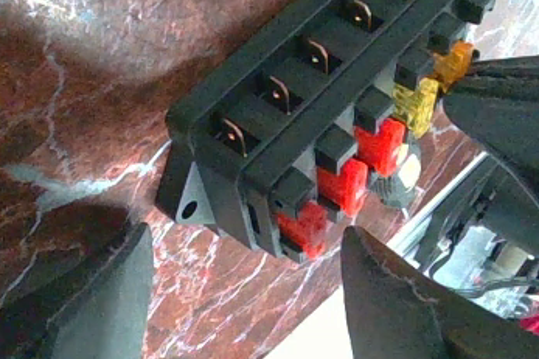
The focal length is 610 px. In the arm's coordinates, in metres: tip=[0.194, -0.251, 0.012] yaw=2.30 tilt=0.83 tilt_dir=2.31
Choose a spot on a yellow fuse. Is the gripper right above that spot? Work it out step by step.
Yellow fuse: pixel (413, 104)
Spot straight below the gripper: (223, 230)
Gap right in the image ≈ 0.054 m
Gap up in the image ≈ 0.015 m
Image right, in the arm's axes = (cos(yaw), sin(yaw)) = (cos(2.30), sin(2.30)) = (-0.666, 0.746)
Image up, in the arm's axes = (-sin(yaw), cos(yaw)) = (-0.746, -0.666)
Move = gap right × image right + gap up × image up = 0.054 × (-0.666, 0.746) + 0.015 × (-0.746, -0.666) = (-0.047, 0.030) m
Goal = tip + move = (0.194, -0.251) + (-0.047, 0.030) = (0.147, -0.221) m
Distance to move = √((-0.047)² + 0.030²) = 0.056 m
Lined up (within 0.02 m)? 0.056 ≥ 0.02, so no
